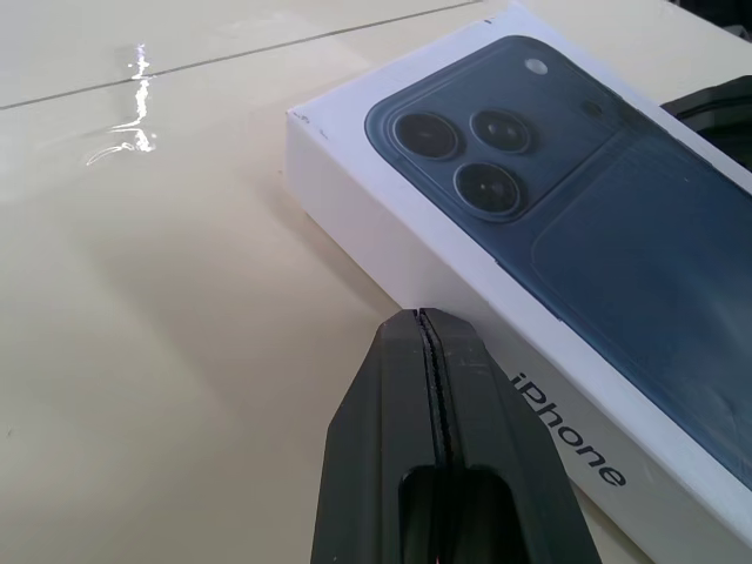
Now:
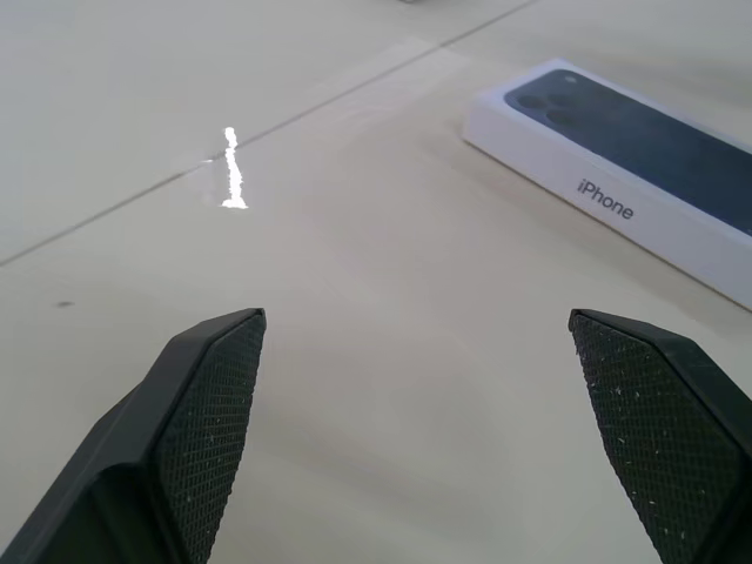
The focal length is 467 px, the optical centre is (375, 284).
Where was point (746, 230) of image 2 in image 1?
out of view
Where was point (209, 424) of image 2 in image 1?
on the gripper
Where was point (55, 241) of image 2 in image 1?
out of view
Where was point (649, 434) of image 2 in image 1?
on the gripper
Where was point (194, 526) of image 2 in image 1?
on the gripper
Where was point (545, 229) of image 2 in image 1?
hidden
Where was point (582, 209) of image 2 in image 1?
hidden
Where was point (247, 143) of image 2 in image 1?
out of view
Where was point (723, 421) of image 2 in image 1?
on the gripper
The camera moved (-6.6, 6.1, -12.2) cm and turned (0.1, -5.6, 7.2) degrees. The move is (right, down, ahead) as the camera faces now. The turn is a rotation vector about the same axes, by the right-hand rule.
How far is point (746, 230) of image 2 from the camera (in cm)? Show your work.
Same point in image 1: out of view, so can't triangulate
Estimated depth ≈ 20.9 cm
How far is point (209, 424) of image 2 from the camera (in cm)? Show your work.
Same point in image 1: it moves with the camera, so can't triangulate
Estimated depth ≈ 7.1 cm
